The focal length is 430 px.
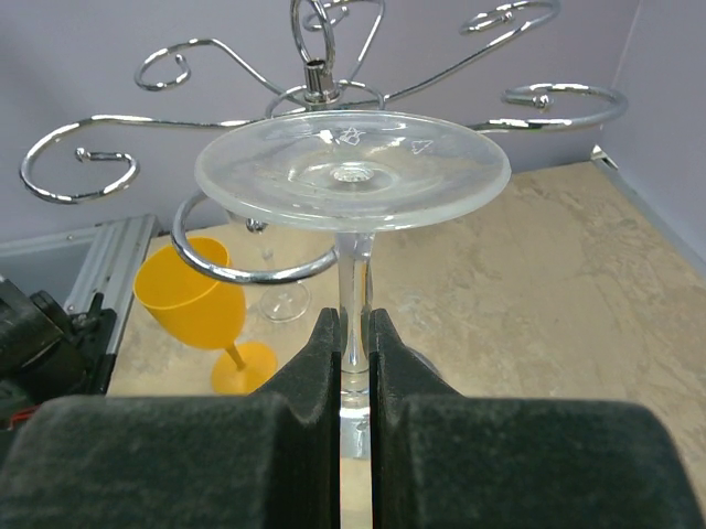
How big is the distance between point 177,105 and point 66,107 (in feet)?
0.470

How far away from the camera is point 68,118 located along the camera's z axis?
1.898 ft

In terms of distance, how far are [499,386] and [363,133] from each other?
370mm

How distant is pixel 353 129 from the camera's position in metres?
0.137

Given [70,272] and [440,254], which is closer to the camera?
[440,254]

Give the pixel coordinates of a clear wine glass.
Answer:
(353, 171)

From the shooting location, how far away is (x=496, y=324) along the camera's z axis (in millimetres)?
490

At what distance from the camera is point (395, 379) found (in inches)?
3.35

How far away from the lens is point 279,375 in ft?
0.291

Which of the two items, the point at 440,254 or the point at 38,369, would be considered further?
the point at 440,254

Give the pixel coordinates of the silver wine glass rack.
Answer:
[320,99]

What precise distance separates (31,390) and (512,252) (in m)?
0.569

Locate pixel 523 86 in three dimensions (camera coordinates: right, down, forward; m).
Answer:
(0.237, -0.268, 0.625)

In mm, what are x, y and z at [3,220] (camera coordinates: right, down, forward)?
(-564, -78, 677)

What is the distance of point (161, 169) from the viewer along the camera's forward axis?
650mm

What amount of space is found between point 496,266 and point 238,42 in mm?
429

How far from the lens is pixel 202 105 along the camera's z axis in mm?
584

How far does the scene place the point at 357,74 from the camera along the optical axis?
57.9 cm

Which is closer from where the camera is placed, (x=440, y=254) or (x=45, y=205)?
(x=440, y=254)
